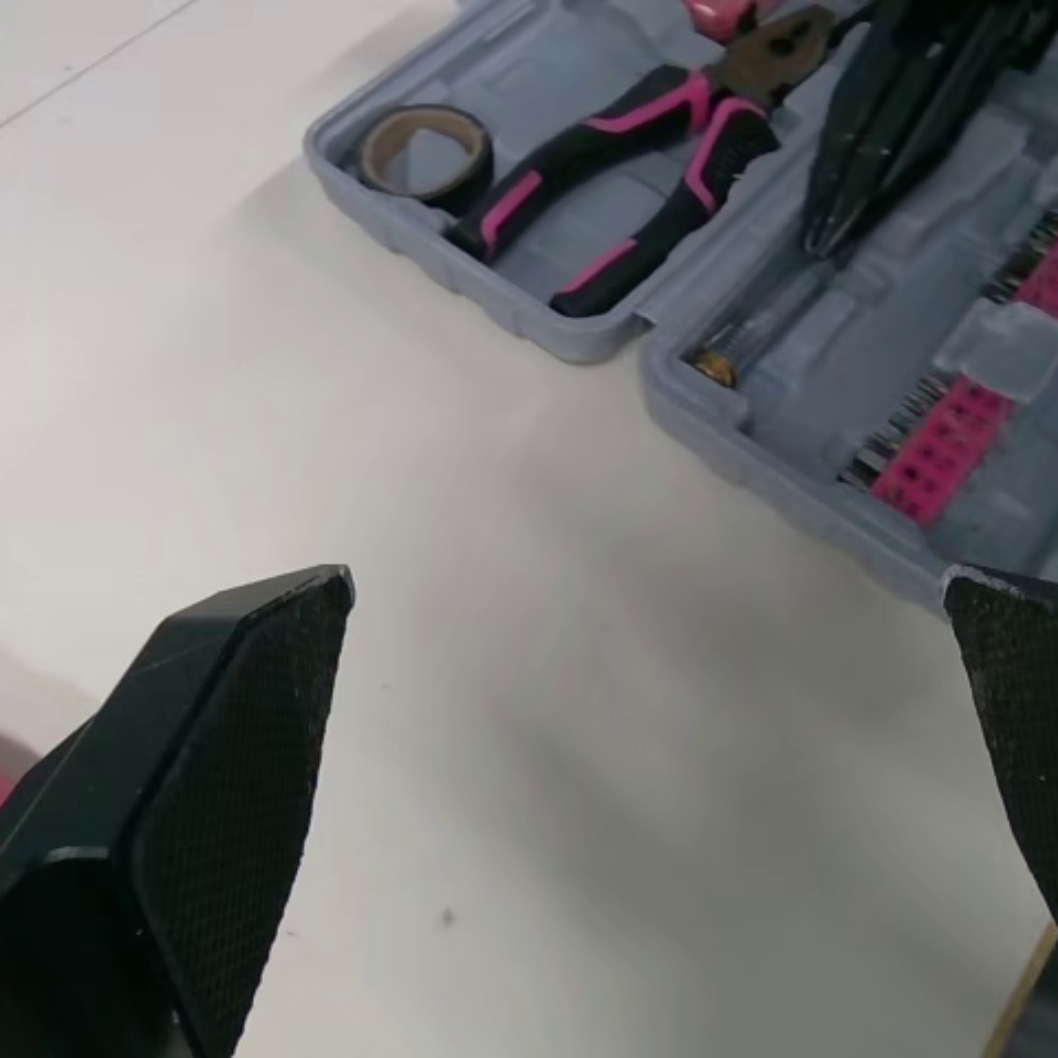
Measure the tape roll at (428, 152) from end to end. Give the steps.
True size: about 4.3 cm
Opposite edges: (366, 134), (492, 172)
Size in pixels = sqrt((492 - 366)^2 + (172 - 134)^2) = 132 px
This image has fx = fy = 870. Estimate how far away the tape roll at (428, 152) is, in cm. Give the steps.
Depth = focal length * true size / size in pixels = 870 * 4.3 / 132 = 28.3 cm
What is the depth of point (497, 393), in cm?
24.4
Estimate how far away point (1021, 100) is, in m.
0.281
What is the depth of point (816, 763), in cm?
20.2
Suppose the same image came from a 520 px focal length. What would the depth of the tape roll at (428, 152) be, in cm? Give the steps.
Depth = focal length * true size / size in pixels = 520 * 4.3 / 132 = 16.9 cm
